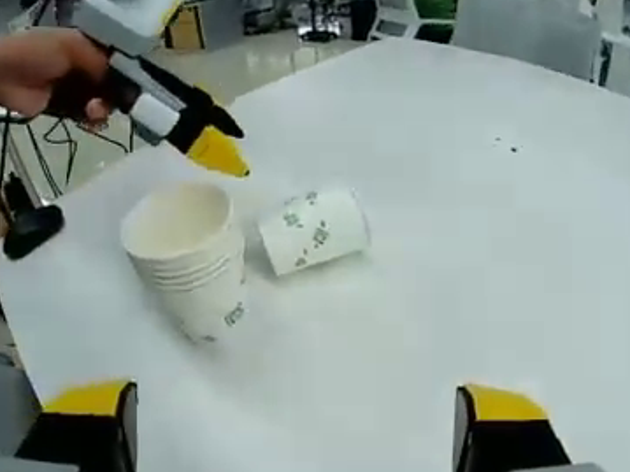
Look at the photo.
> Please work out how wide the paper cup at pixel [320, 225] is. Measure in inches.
approx. 2.1 in
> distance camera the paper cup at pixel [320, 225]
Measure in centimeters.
approx. 29.1 cm
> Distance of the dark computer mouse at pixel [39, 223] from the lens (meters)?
approx. 0.398 m
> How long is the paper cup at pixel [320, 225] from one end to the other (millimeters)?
approx. 81 mm
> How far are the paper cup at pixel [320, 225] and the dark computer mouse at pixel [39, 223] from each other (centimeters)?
approx. 36.7 cm
